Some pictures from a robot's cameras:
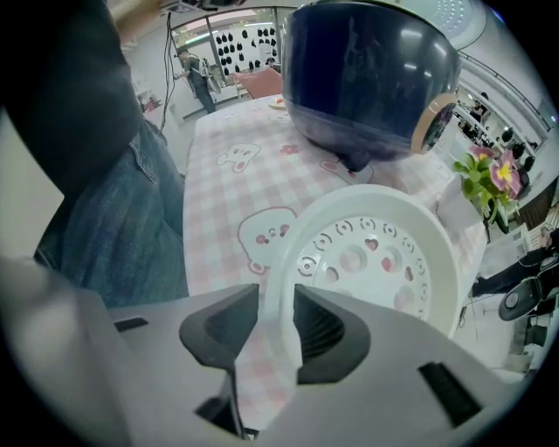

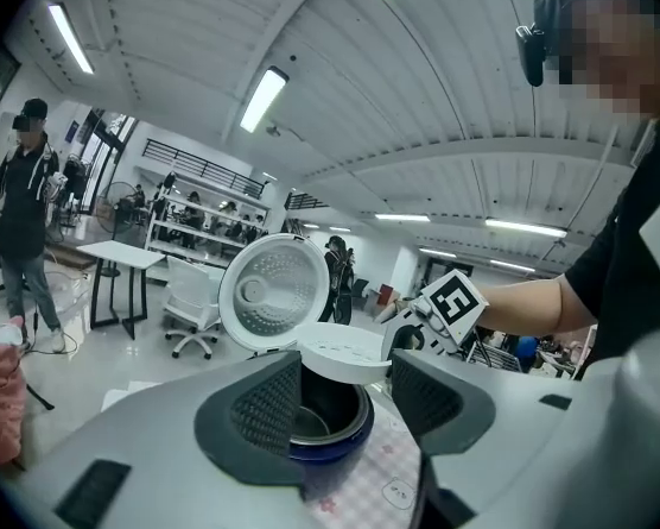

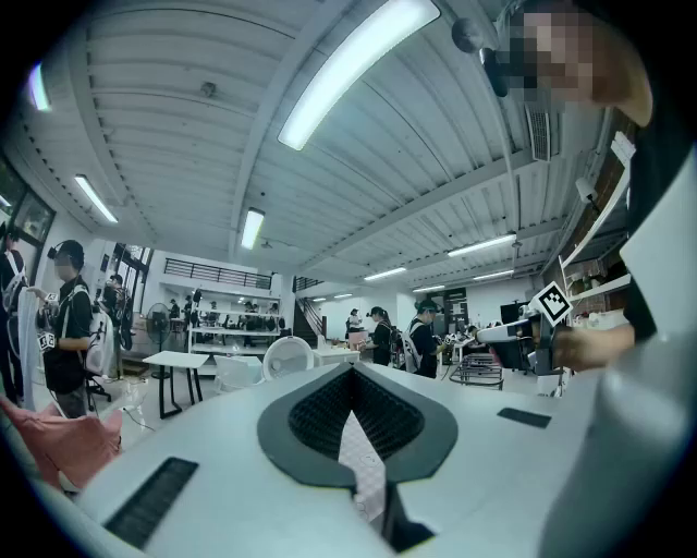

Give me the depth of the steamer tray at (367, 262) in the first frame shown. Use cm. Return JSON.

{"answer_cm": 14.3}

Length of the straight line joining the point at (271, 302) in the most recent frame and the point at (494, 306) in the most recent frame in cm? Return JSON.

{"answer_cm": 692.4}

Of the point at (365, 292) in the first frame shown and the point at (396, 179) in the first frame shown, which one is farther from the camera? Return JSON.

{"answer": "point at (396, 179) in the first frame shown"}

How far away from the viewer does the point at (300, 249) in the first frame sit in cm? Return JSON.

{"answer_cm": 13.4}

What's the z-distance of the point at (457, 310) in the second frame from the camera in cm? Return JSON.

{"answer_cm": 20.6}

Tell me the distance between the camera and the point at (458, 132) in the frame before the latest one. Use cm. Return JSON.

{"answer_cm": 138.0}

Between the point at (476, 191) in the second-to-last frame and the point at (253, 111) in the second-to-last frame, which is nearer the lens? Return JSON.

{"answer": "point at (253, 111) in the second-to-last frame"}

